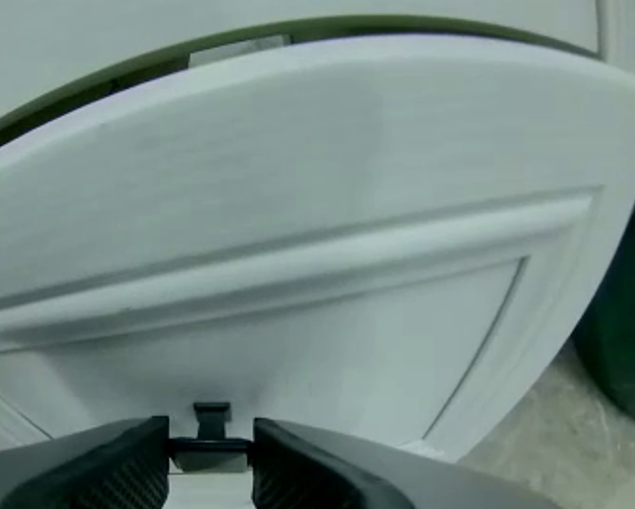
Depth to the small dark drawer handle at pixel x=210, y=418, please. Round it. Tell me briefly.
About 10 cm.

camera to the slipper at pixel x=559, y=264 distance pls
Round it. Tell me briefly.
There isn't a slipper in this view.

